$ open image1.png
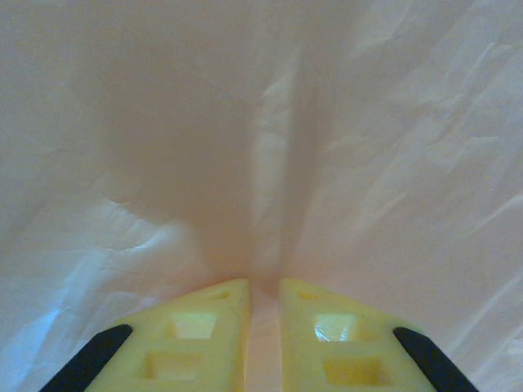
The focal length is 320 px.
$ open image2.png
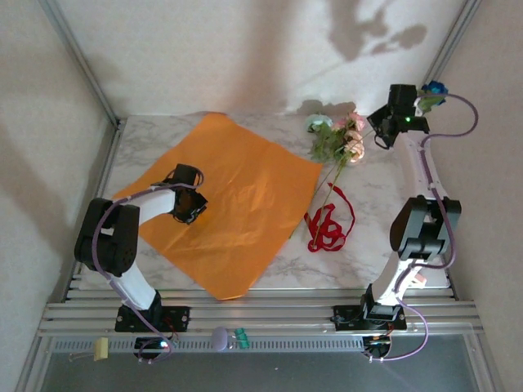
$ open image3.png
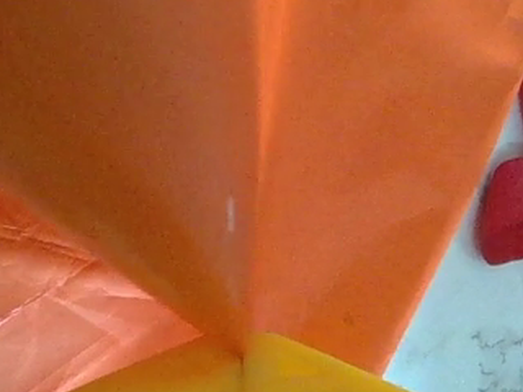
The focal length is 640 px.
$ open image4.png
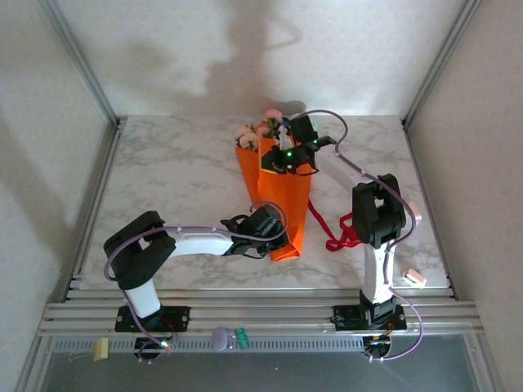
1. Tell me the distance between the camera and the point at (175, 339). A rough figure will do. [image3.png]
128 mm
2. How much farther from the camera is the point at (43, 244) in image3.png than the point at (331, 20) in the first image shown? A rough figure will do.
36 mm
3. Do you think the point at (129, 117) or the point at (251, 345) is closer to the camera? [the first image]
The point at (129, 117)
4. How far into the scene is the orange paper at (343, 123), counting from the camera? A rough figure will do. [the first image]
79 mm
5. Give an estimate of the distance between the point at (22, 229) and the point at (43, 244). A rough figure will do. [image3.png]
5 mm
